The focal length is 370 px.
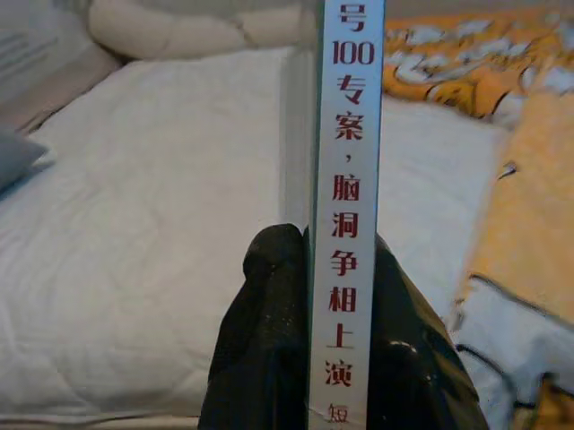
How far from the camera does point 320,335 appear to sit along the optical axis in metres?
0.06

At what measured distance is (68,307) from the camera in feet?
1.32

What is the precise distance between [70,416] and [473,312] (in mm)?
420

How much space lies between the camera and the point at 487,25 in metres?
1.12

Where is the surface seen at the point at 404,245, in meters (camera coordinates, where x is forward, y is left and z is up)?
(0.426, -0.131, -0.033)

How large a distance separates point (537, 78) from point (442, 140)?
0.660ft

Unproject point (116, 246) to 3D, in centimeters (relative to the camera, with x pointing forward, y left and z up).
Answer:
(46.6, 22.4, -3.8)

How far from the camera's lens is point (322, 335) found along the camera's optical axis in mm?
60

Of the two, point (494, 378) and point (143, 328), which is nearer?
point (494, 378)

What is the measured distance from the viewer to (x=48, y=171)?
24.85 inches

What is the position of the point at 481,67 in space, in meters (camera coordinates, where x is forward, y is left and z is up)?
(0.682, -0.357, 0.283)

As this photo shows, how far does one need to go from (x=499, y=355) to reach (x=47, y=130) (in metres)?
0.92

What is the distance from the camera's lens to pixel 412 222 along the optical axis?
45.4 centimetres

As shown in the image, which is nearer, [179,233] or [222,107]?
[179,233]

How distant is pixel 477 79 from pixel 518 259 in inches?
16.41

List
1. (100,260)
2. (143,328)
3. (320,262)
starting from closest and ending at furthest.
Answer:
(320,262) → (143,328) → (100,260)

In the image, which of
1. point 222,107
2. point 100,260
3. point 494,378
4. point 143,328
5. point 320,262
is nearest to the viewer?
point 320,262

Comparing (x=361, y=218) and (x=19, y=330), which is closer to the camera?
(x=361, y=218)

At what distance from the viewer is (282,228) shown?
89 mm

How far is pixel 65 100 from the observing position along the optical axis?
0.93 meters

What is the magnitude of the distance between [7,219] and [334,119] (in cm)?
62.1

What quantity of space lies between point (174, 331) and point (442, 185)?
391 millimetres

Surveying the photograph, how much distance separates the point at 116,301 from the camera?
405 millimetres
